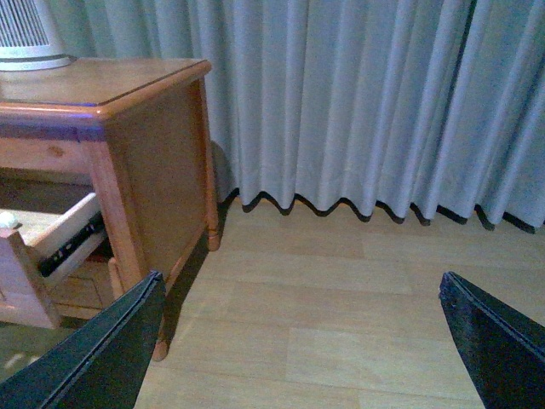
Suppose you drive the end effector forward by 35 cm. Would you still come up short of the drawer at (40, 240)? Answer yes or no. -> no
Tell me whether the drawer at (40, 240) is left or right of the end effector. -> left
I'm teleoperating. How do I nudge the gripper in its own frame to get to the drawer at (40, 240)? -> left 28.3 cm, down 16.2 cm and forward 24.7 cm
